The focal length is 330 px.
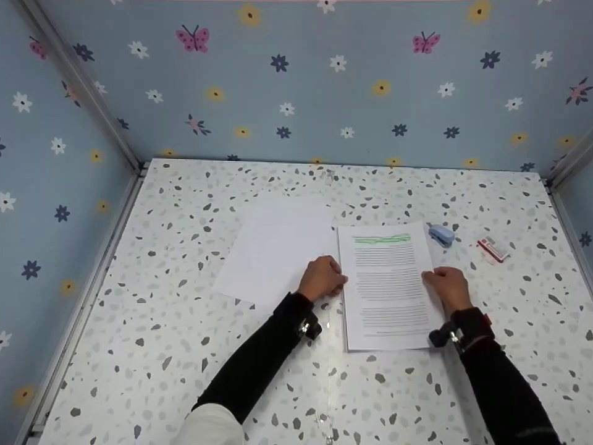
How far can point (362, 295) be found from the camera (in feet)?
2.318

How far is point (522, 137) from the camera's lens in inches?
31.09

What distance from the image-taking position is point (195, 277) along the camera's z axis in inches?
29.82

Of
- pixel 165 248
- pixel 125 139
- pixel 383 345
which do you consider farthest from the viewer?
pixel 125 139

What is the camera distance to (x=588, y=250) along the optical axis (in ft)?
2.554

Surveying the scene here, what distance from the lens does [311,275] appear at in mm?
655

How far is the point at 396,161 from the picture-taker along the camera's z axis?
35.28 inches

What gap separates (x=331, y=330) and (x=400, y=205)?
378mm

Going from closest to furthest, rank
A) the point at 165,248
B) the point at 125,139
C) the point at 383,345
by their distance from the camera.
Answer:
the point at 383,345 < the point at 165,248 < the point at 125,139

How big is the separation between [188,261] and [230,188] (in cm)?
22.4

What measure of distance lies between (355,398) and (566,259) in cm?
60.8

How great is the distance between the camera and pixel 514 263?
0.737 meters

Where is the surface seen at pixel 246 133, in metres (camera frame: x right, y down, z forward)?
(-0.128, -0.233, 0.865)

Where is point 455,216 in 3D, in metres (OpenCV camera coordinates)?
(0.412, -0.014, 0.815)

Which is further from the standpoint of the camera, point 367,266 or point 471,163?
point 471,163

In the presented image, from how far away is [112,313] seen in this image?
2.364 ft

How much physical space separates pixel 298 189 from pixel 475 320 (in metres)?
0.520

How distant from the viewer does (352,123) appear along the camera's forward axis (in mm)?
810

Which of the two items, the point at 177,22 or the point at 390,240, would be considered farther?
the point at 390,240

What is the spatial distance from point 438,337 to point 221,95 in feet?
2.316

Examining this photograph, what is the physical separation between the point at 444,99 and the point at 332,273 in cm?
47.4

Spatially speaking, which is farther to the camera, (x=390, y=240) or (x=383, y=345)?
(x=390, y=240)

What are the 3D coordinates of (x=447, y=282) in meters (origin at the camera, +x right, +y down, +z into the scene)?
(0.305, 0.122, 0.635)
